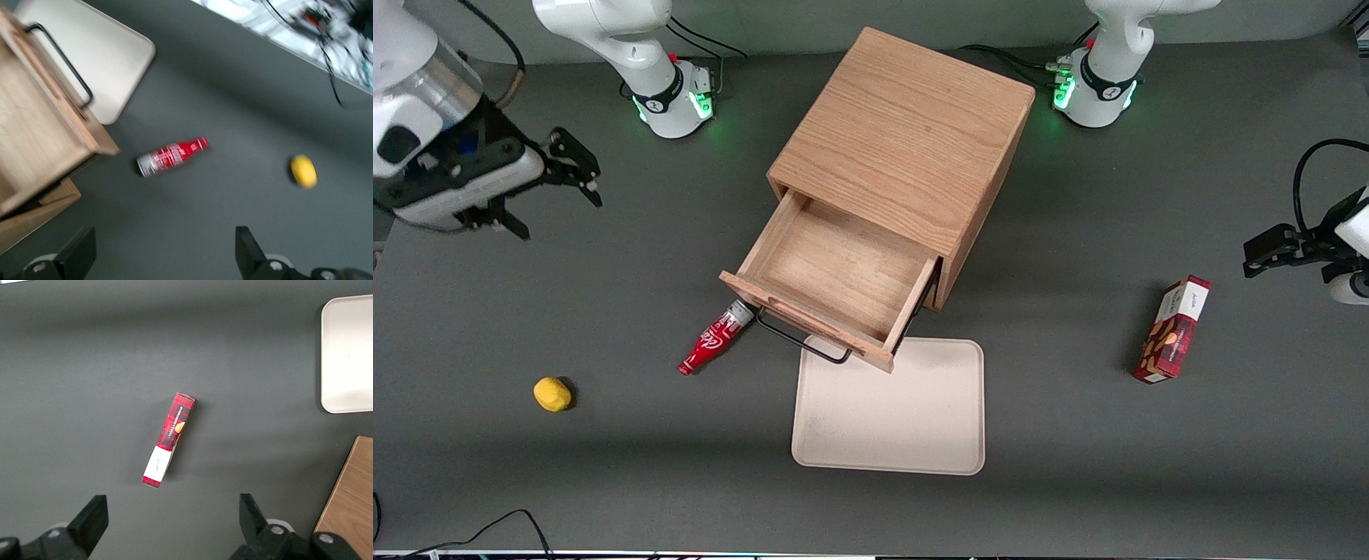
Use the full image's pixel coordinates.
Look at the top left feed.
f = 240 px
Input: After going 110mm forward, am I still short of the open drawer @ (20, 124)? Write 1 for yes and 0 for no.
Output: 1
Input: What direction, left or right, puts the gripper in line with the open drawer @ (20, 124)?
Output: left
